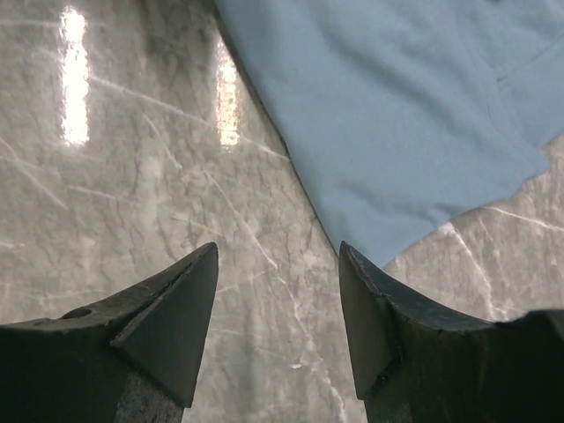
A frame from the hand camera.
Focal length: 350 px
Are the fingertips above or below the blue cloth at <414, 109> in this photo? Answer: Below.
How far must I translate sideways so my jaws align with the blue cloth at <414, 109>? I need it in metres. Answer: 0.118 m to the right.
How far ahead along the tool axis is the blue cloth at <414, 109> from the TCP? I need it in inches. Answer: 7.5 in.
